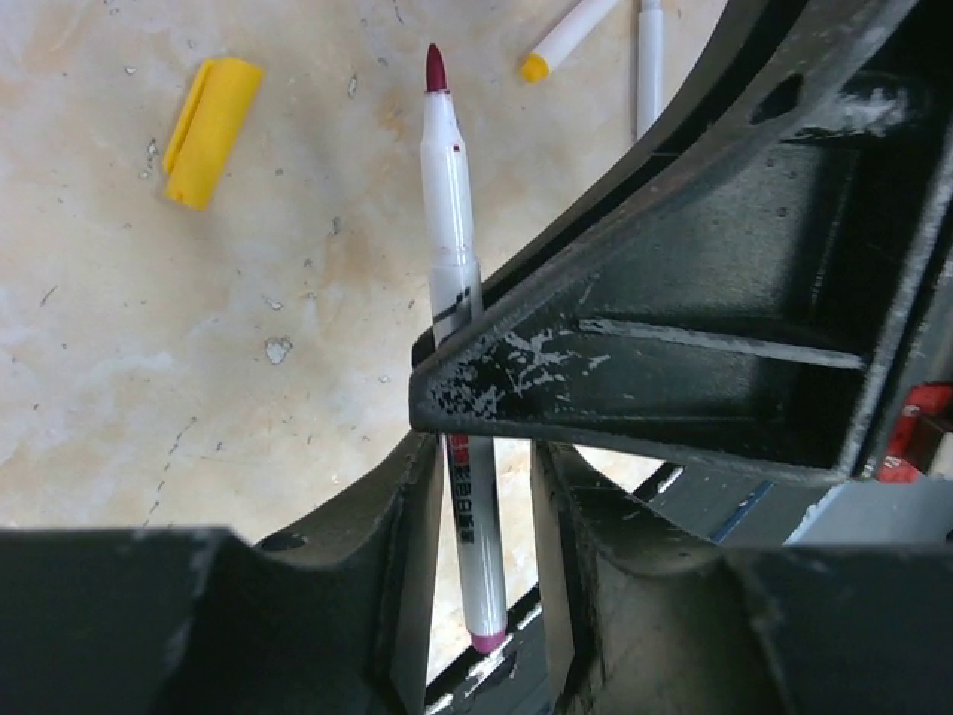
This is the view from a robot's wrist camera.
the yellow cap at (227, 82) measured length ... 1.6 inches
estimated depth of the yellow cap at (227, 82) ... 6.0 inches
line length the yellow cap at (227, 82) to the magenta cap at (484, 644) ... 6.2 inches
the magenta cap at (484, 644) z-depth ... 5.5 inches
